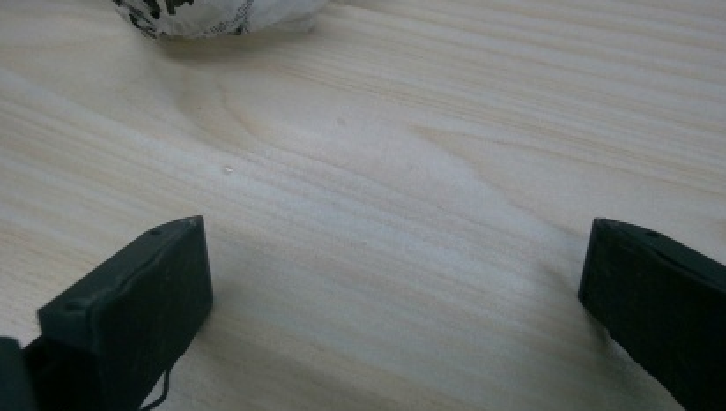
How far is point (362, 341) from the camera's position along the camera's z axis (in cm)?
9.3

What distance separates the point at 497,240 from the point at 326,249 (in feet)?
0.153

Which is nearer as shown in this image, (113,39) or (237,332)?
(237,332)

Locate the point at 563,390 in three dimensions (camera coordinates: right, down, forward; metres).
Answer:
(0.046, 0.043, 0.088)

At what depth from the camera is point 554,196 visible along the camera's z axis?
0.111 m

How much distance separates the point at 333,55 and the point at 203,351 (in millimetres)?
104

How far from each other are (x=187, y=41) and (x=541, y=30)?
0.432 feet

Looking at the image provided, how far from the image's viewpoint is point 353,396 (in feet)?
0.288

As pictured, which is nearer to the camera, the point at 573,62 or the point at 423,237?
the point at 423,237

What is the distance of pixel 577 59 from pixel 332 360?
13.0cm

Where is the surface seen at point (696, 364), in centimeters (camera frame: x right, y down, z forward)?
(5.3, 2.5, 6.1)

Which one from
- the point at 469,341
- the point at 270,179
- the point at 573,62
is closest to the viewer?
the point at 469,341

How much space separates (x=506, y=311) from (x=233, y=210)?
0.078m

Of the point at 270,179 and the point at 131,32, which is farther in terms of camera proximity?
the point at 131,32

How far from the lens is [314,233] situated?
106 millimetres

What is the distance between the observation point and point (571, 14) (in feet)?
0.482

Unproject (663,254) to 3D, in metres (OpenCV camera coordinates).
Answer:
(0.052, 0.009, 0.066)

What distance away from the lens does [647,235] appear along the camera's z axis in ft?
0.240

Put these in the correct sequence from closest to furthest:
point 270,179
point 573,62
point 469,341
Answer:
point 469,341
point 270,179
point 573,62

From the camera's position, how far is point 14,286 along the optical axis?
3.90 inches

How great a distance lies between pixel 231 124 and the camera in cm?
12.3

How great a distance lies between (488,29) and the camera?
143 mm

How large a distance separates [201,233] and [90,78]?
0.096 m
